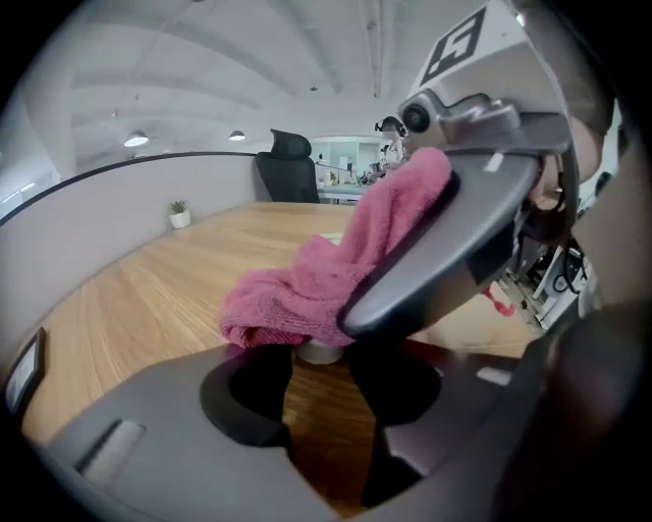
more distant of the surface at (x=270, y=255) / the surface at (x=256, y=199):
the surface at (x=256, y=199)
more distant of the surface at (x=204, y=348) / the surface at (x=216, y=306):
the surface at (x=216, y=306)
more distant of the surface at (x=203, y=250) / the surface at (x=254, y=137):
the surface at (x=254, y=137)
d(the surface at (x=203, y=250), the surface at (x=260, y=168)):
64 cm
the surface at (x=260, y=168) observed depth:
70 cm
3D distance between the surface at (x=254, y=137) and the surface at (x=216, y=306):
661 cm
